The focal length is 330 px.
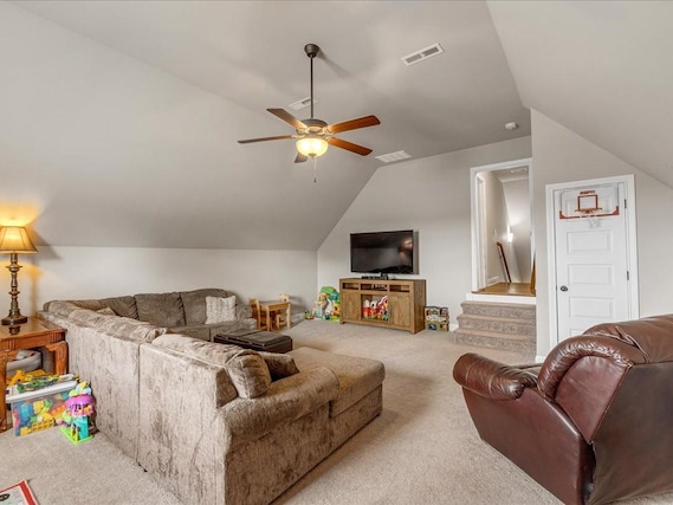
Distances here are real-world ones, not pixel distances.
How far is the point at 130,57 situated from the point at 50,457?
319 centimetres

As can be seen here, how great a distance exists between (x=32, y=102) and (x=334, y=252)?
544cm

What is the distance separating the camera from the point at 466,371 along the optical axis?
7.05 ft

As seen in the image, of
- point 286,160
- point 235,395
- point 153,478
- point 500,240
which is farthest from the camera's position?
point 500,240

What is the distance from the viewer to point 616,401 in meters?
1.44

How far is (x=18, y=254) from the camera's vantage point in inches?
142

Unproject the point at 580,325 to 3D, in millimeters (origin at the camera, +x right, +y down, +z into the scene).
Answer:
(2768, 834, 3794)

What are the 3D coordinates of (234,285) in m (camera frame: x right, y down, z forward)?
(-1.89, 0.61, 6.04)

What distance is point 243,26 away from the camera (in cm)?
251

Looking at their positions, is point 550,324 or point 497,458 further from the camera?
point 550,324

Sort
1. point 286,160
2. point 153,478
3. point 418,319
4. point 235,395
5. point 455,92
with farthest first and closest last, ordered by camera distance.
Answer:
1. point 418,319
2. point 286,160
3. point 455,92
4. point 153,478
5. point 235,395

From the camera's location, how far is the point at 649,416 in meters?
1.53

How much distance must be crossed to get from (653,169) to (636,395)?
110 inches

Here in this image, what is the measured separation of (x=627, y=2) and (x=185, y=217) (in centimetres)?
487

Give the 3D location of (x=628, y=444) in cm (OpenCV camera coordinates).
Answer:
(136, 90, 156)

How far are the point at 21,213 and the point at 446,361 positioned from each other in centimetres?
515

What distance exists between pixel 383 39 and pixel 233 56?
1314 millimetres

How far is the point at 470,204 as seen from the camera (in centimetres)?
567

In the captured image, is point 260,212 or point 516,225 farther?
point 516,225

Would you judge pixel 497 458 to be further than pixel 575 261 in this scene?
No

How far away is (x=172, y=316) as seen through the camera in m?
4.75

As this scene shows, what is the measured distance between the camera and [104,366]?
2.43 meters

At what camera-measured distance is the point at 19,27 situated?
2327mm
